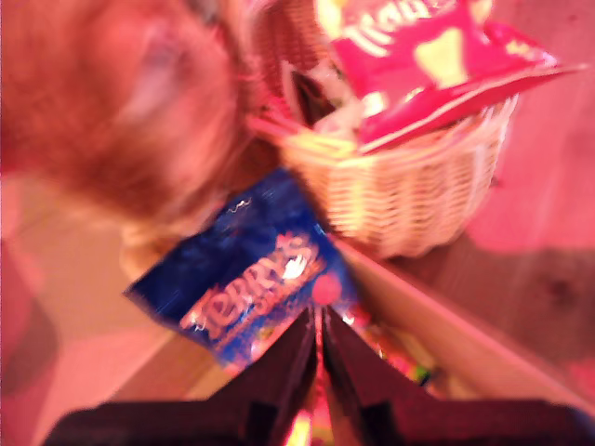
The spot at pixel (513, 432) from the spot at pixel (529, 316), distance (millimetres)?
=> Approximately 267 mm.
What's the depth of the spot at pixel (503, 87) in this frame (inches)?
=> I'd say 8.0 in.
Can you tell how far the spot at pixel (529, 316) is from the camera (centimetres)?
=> Somewhere near 28.5 cm.
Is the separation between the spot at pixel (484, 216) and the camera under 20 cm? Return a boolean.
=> false
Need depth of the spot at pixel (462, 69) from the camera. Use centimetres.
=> Looks like 19.9 cm.
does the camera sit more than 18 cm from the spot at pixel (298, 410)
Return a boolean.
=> false
